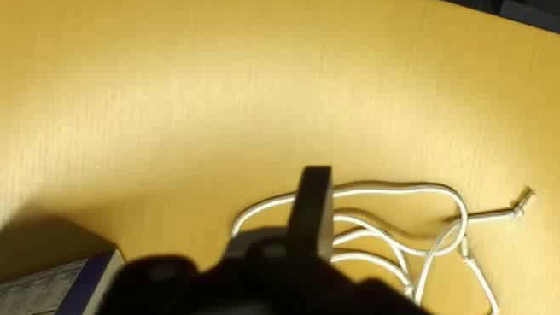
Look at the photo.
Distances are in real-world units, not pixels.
the spot at pixel 23,233 / the spot at pixel 209,262 distance ... 158 mm
distance from camera to the spot at pixel 428,129 ... 545 mm
d(the spot at pixel 160,62, the spot at pixel 428,129) ... 235 mm
viewer distance to the spot at pixel 360,201 ... 570 mm
lens-to-spot at pixel 160,62 distance ... 534 mm
sensor-to-spot at pixel 23,233 distance ... 589 mm
